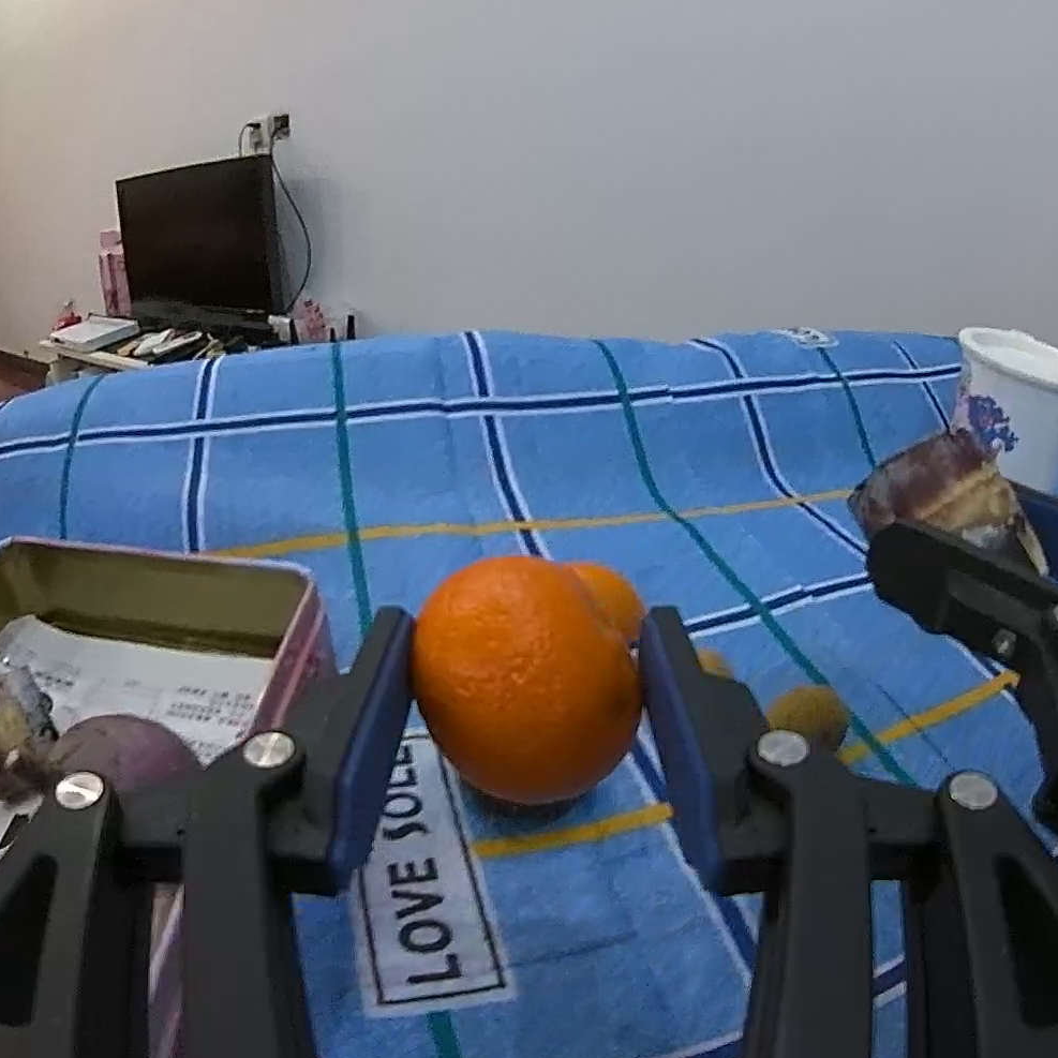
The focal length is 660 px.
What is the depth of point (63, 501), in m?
0.277
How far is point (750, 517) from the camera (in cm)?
32.0
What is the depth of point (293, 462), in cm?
31.3
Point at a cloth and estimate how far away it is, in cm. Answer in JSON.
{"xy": [506, 966], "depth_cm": 12.6}
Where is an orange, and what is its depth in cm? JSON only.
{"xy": [524, 681], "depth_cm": 10.0}
